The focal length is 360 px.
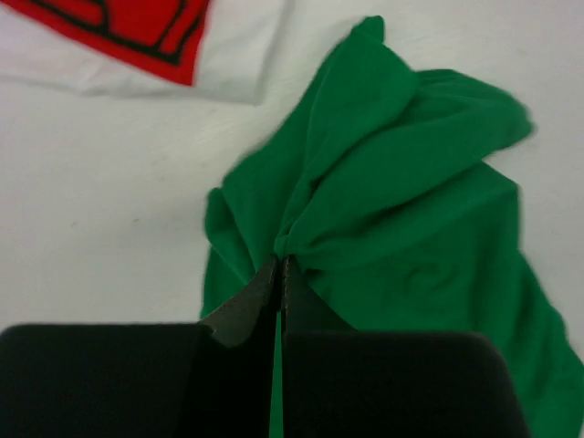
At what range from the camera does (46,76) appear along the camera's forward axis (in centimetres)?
26.0

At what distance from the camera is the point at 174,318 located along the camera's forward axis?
0.302 meters

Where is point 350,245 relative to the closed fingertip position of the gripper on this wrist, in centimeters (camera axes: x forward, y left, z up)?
(7.7, -4.2, 1.0)

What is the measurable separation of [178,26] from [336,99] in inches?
4.67

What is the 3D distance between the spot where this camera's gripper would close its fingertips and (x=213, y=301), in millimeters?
157

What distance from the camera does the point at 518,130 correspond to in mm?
237

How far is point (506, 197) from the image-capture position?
0.827 feet

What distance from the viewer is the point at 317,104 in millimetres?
217

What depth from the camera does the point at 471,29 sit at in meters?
0.245

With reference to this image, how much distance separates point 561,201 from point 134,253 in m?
0.337

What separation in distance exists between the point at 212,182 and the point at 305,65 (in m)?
0.111

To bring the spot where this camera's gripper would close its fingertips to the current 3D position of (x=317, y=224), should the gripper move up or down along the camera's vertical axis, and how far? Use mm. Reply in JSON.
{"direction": "up", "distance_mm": 23}

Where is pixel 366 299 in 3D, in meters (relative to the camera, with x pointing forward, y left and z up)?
(0.262, -0.051, -0.058)

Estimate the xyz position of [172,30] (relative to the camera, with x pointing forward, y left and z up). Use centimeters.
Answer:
(23.6, 8.4, 12.8)

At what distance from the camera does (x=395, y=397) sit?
0.103ft

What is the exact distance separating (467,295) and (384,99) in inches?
6.18

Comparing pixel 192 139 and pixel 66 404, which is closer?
pixel 66 404

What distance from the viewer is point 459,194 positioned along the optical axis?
23.3 cm

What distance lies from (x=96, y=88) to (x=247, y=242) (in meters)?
0.162

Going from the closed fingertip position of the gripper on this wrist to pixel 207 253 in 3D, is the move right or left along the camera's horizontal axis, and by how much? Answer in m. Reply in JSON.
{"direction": "left", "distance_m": 0.065}

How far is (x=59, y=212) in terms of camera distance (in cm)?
28.8

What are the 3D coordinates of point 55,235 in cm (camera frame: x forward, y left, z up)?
(29.3, 20.2, -1.2)

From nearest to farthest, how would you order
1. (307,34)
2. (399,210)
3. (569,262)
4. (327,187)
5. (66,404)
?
(66,404)
(327,187)
(399,210)
(307,34)
(569,262)

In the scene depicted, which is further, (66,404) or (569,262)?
(569,262)

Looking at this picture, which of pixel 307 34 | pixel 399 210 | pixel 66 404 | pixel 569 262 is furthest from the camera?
pixel 569 262

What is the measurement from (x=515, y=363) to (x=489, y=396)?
29.2cm

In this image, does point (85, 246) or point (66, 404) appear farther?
point (85, 246)
